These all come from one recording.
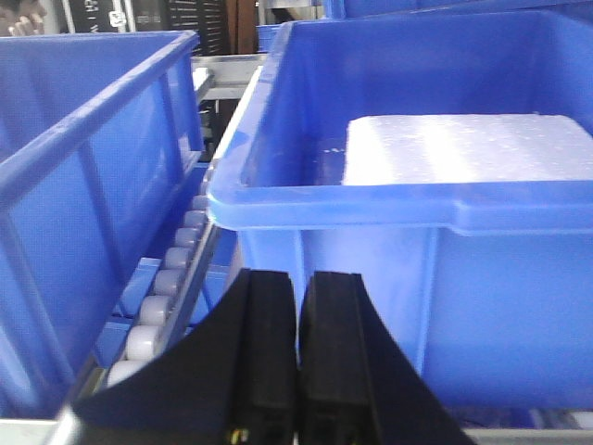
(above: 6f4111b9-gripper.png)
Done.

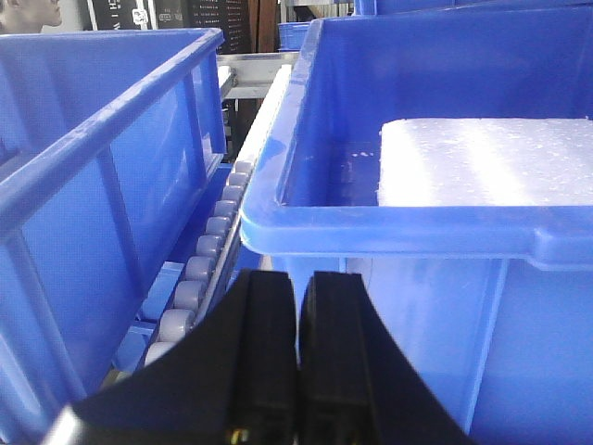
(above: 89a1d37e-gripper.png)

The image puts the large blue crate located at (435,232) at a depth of 18 centimetres.
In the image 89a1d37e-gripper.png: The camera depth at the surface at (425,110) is 62 centimetres.
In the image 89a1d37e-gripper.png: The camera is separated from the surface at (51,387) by 27 centimetres.
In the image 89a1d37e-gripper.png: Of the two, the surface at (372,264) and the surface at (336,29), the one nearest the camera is the surface at (372,264).
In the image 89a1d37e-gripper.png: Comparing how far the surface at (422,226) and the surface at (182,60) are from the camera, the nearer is the surface at (422,226).
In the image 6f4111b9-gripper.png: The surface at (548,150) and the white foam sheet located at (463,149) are 8 centimetres apart.
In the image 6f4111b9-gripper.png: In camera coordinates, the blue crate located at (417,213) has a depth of 21 centimetres.
